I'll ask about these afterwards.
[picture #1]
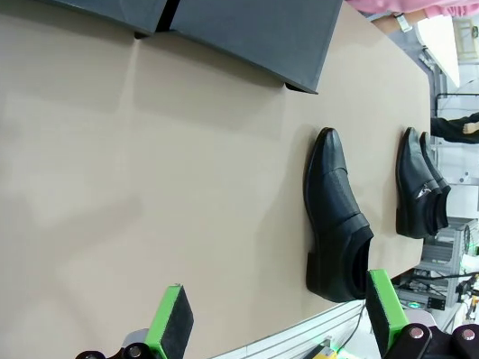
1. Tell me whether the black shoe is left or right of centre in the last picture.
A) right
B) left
A) right
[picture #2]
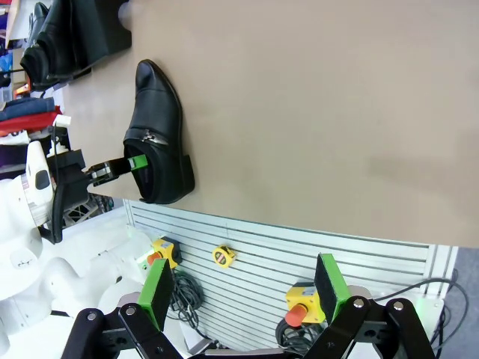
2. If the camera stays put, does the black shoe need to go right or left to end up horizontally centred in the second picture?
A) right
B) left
A) right
